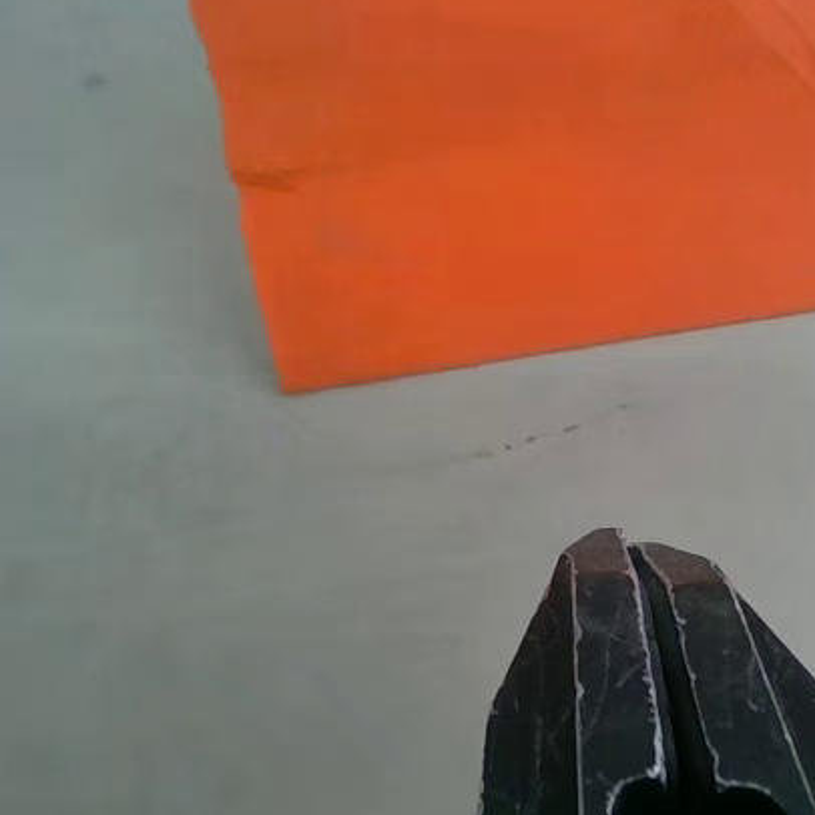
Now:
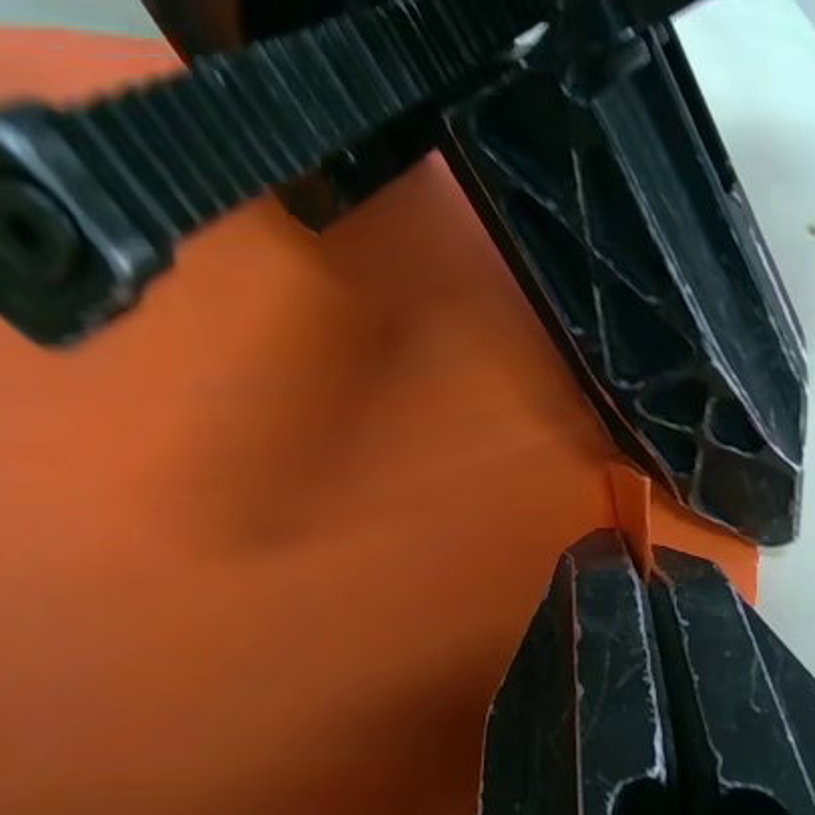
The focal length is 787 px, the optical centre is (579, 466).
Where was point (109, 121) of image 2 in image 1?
moved
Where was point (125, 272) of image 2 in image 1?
moved
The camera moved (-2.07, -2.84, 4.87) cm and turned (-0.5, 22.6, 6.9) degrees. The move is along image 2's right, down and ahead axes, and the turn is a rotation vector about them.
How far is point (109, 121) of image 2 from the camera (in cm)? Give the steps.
In image 1: it moved, so can't triangulate
Depth by eye ≈ 5.4 cm
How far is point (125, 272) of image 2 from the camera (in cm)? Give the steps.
In image 1: it moved, so can't triangulate
Depth by eye ≈ 5.4 cm
